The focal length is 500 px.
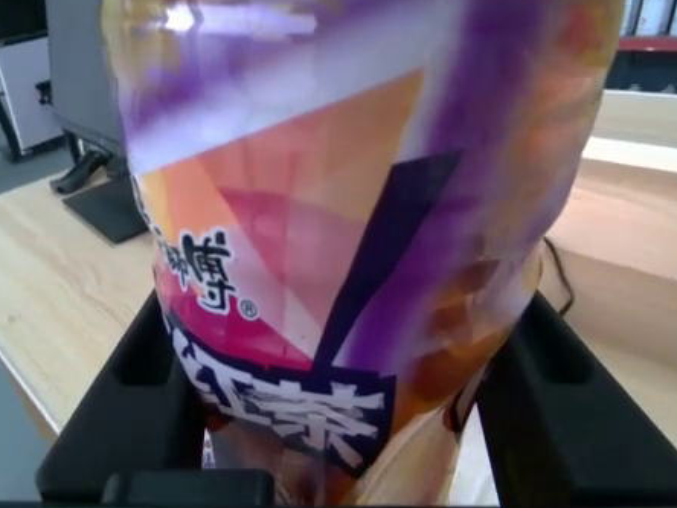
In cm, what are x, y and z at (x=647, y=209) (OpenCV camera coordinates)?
(29.5, -4.3, 50.1)

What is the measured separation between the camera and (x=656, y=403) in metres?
0.403

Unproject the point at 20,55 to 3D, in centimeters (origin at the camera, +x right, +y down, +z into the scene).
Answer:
(-70.5, -44.0, 104.4)

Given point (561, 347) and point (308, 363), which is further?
point (561, 347)

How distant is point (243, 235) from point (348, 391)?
0.090 ft

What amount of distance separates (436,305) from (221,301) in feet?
0.094

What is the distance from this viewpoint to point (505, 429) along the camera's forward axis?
3.52 inches

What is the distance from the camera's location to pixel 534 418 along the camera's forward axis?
3.03 inches

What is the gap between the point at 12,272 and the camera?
2.074 ft

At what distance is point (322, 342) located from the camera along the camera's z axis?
6.6 cm

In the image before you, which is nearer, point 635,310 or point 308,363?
point 308,363

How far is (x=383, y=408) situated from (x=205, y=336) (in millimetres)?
28

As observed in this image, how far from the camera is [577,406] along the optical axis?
0.076 metres

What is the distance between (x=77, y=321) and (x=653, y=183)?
0.602m

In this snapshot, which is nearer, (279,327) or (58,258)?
(279,327)

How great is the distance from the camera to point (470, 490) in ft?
1.114

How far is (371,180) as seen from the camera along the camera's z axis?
5.6 centimetres
